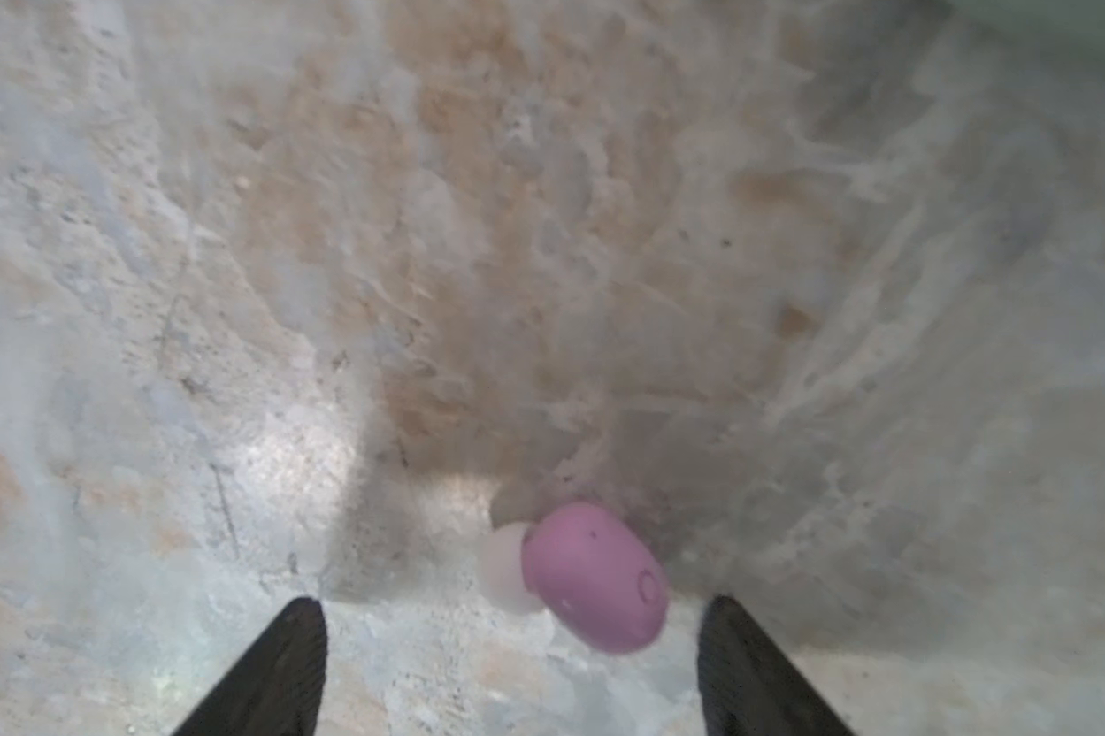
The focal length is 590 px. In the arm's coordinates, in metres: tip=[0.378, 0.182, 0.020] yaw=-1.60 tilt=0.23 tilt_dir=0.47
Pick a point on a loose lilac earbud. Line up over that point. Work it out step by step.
Loose lilac earbud: pixel (595, 576)
Going straight down, the gripper lands at: (510, 607)
Gap right in the picture ≈ 0.013 m
Gap up in the picture ≈ 0.016 m
Picture right, in the arm's axes = (cos(yaw), sin(yaw)) = (cos(-1.60), sin(-1.60)) = (-0.029, -1.000)
Picture up, in the arm's axes = (-sin(yaw), cos(yaw)) = (1.000, -0.029)
Move = gap right × picture right + gap up × picture up = 0.013 × (-0.029, -1.000) + 0.016 × (1.000, -0.029) = (0.016, -0.013) m
New position = tip + move = (0.378, 0.182) + (0.016, -0.013) = (0.394, 0.169) m
Distance to move = √(0.016² + (-0.013)²) = 0.021 m
Lined up to begin with (within 0.02 m)? 0.021 ≥ 0.02, so no
